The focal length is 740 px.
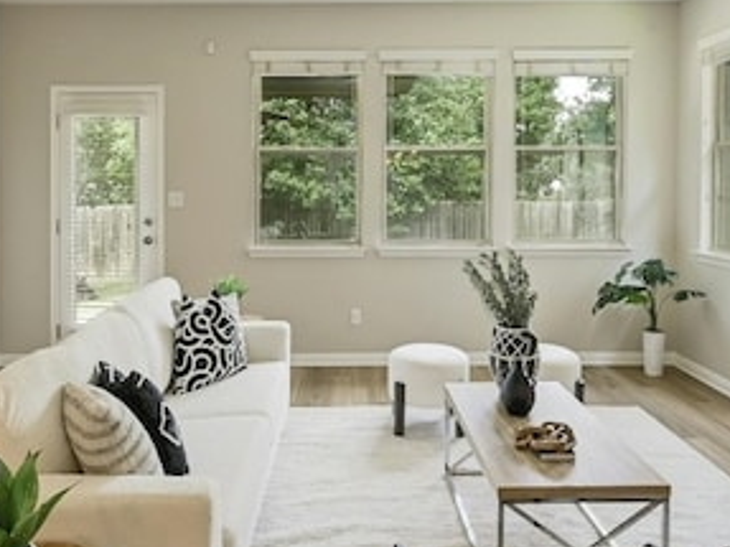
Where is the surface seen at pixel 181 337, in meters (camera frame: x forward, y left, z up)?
(3.54, 0.89, -0.29)

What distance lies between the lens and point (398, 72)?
5510 mm

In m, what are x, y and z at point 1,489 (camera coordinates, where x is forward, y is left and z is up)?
(1.59, 0.78, -0.45)

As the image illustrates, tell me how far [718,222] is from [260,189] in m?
3.32

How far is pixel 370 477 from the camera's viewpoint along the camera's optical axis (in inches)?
140

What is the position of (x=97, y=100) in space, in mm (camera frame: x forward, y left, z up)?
(5449, 2062, 1340)

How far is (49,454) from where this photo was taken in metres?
2.05

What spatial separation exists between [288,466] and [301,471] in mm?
88

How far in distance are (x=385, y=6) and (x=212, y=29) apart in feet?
4.36

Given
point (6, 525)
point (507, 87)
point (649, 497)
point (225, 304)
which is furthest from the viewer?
point (507, 87)

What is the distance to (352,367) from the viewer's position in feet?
18.4

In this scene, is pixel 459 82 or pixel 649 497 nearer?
pixel 649 497

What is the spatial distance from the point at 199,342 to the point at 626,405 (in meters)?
2.73

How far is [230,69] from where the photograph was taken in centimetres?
542

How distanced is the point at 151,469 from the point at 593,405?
3316mm

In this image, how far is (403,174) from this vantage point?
5640 mm

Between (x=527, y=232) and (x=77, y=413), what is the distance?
4255mm

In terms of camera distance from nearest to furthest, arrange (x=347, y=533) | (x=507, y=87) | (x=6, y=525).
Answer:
(x=6, y=525) < (x=347, y=533) < (x=507, y=87)

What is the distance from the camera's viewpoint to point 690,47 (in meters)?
5.37

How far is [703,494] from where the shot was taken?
3.46 meters

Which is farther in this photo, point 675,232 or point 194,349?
point 675,232

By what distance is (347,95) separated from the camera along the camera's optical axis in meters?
5.55

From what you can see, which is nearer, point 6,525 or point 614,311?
point 6,525
